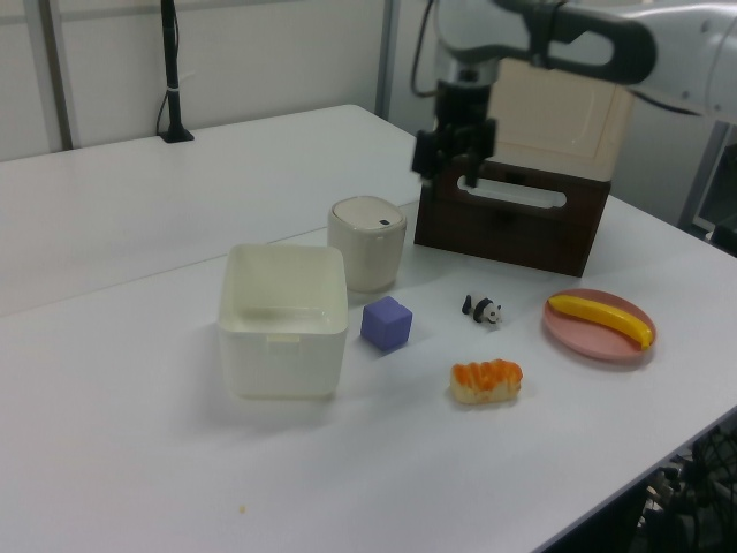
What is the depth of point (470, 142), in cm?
98.3
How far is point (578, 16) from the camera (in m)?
0.678
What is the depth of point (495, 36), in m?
0.737
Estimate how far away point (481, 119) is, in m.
0.945
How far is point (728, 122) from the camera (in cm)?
65.6
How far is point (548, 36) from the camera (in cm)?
69.8
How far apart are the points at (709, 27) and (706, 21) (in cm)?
0.7
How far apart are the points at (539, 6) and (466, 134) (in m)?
0.288
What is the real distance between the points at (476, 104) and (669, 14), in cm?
30.8
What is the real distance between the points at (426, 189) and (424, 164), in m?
0.047
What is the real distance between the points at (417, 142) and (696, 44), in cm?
39.0
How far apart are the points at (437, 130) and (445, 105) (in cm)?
3.9
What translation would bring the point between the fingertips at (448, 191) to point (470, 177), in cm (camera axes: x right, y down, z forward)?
3.5, -2.3, 1.8
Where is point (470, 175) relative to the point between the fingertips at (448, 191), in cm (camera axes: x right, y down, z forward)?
3.4, -2.6, 1.6
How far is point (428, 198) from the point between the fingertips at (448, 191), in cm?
5.0
